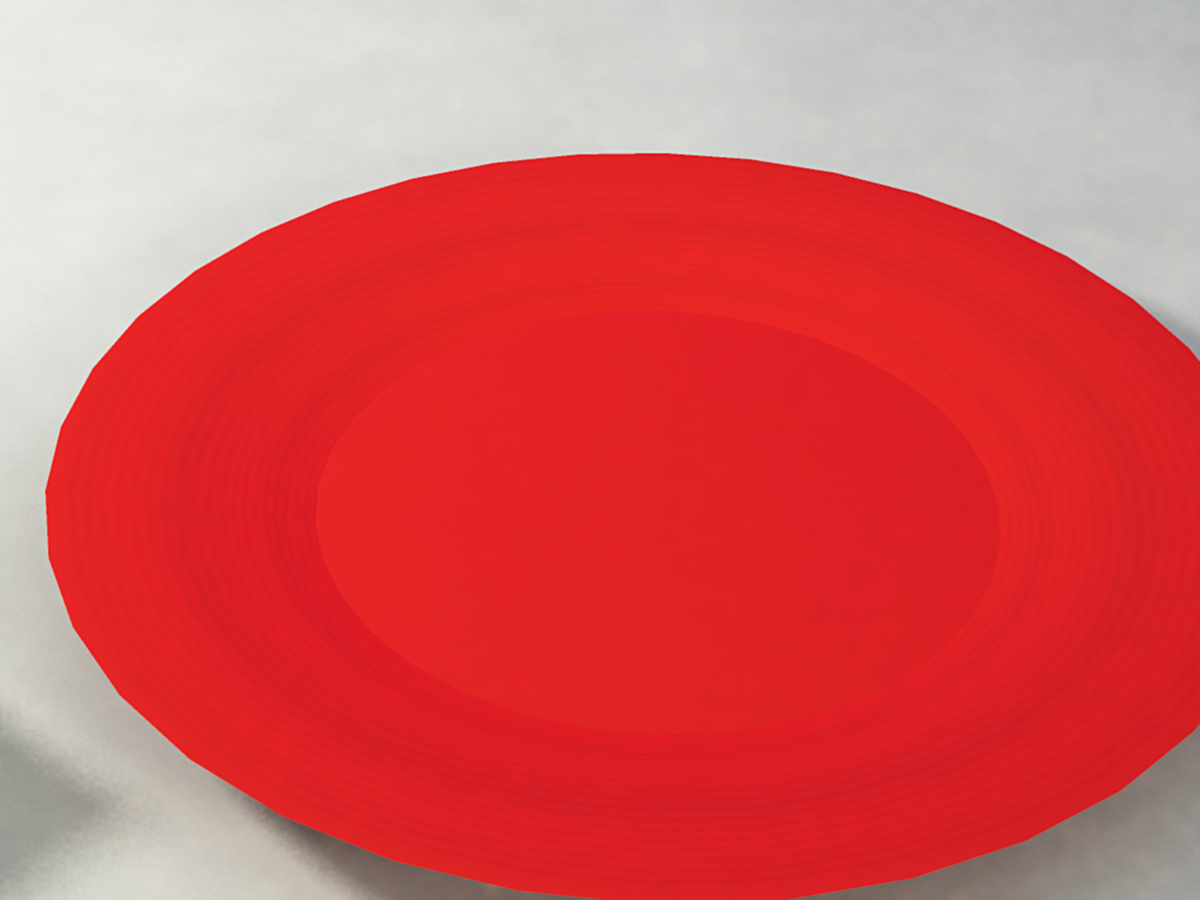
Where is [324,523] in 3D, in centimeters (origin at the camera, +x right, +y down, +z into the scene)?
(-5.5, 1.5, 43.9)

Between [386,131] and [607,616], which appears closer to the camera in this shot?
[607,616]

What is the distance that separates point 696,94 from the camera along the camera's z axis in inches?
23.58

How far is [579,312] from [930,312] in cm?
8.0

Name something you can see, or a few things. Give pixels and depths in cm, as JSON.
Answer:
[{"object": "plate", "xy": [645, 527], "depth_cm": 44.0}]

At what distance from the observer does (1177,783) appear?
390 millimetres

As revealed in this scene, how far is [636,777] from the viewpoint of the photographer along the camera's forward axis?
0.375 metres

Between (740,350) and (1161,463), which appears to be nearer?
(1161,463)

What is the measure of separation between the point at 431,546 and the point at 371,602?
0.066ft

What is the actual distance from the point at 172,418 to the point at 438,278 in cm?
7.9

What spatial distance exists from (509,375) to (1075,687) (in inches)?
5.94

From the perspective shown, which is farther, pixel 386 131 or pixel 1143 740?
pixel 386 131

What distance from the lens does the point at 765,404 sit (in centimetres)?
47.5

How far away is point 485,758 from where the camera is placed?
0.378 m

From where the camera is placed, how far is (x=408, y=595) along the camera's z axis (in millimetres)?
422

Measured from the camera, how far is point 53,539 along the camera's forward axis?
41.3 centimetres

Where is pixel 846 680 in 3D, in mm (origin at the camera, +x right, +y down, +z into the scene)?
(46, 43, 404)

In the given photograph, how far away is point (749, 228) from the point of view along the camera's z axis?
518 mm
